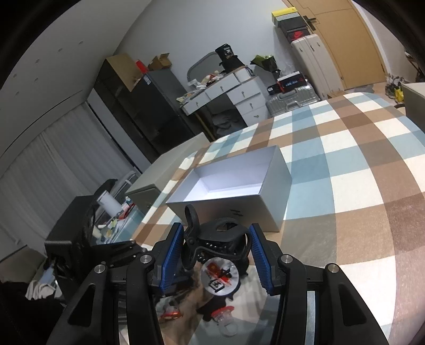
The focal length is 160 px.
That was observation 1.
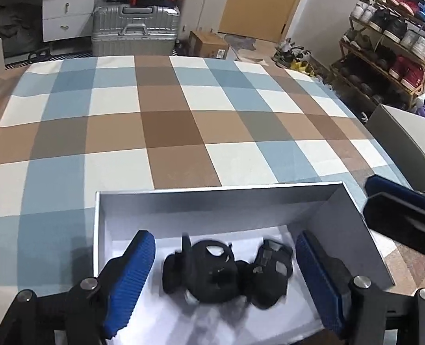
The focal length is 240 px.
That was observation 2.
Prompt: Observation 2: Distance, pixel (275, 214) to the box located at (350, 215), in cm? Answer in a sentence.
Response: The distance is about 6.3 cm.

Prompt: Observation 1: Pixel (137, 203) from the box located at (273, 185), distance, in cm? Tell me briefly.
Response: Just about 82.1 cm.

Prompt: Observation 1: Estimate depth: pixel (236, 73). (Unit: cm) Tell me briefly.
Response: Around 136.9 cm.

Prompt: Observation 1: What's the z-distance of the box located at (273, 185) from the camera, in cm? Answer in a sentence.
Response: The box located at (273, 185) sits about 17.3 cm away.

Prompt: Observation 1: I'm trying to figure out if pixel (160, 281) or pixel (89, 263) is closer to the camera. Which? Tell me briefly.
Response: pixel (160, 281)

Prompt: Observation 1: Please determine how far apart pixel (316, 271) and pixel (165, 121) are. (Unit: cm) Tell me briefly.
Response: Looks like 234.5 cm.

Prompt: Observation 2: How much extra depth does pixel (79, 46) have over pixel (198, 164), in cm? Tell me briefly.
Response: About 98.7 cm further away.

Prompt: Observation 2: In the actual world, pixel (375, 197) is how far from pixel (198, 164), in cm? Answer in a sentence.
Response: It's about 17.5 cm.

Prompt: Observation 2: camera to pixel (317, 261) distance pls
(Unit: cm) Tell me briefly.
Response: 8.3 cm from the camera.

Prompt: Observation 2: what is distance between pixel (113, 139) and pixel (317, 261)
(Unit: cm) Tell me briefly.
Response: roughly 22.3 cm

